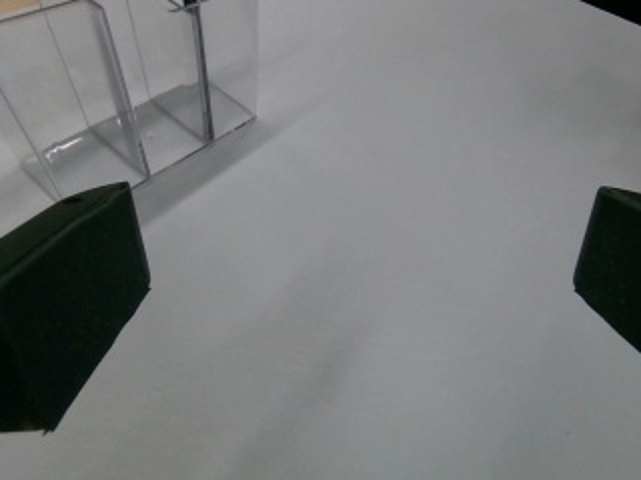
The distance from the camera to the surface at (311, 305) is 21.0 centimetres.
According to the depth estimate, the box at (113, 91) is 19.3 centimetres from the camera.
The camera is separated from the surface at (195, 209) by 23.8 centimetres.
